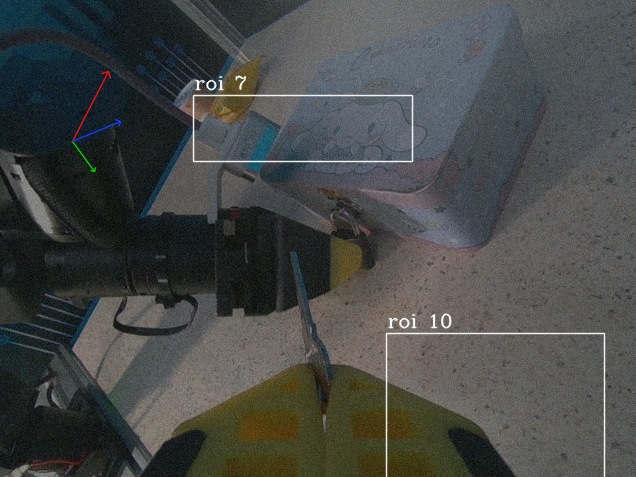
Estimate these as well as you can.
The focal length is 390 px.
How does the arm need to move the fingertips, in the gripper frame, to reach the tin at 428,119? 59 mm to the right / 38 mm up / 157 mm forward
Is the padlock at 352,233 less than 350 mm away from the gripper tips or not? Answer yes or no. yes
